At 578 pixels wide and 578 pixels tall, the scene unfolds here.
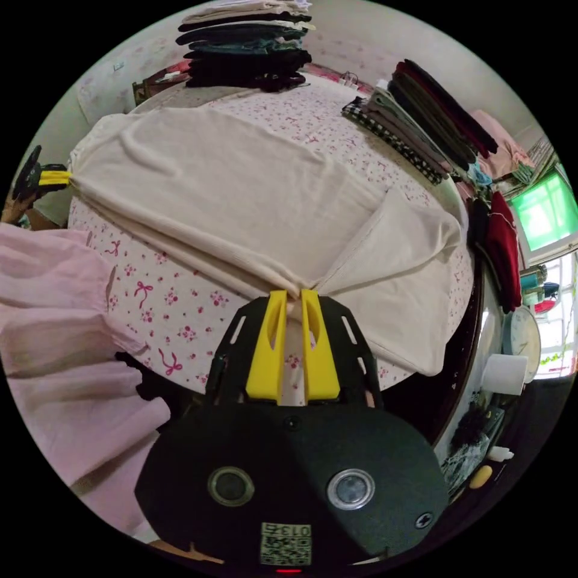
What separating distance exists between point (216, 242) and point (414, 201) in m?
0.418

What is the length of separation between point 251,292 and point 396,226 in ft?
0.908

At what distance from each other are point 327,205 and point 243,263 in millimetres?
157

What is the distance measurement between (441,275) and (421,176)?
322mm

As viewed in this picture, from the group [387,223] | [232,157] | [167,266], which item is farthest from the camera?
[387,223]

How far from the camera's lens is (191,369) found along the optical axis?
0.536ft

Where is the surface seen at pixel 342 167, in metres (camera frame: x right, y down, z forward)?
(0.099, -0.238, 0.256)

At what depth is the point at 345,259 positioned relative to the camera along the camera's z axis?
218 millimetres

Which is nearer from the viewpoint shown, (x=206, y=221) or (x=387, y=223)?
(x=206, y=221)

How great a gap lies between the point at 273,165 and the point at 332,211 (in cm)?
12.3

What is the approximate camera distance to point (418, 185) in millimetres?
313

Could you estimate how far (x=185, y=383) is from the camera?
0.521ft

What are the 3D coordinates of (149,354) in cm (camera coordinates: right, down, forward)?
(-17.0, 7.4, 15.4)

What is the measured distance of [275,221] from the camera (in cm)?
20.7

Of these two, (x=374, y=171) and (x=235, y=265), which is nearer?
(x=235, y=265)

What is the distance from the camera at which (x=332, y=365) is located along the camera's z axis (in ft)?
0.225

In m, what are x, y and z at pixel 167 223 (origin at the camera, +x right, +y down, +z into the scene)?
(-0.152, -0.088, 0.167)

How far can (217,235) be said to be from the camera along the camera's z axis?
189 millimetres

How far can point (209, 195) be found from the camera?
194 mm

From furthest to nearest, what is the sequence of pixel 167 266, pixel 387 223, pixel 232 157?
pixel 387 223, pixel 232 157, pixel 167 266

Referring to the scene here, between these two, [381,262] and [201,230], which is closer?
[201,230]

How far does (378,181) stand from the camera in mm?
272

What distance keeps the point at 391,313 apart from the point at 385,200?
0.710ft
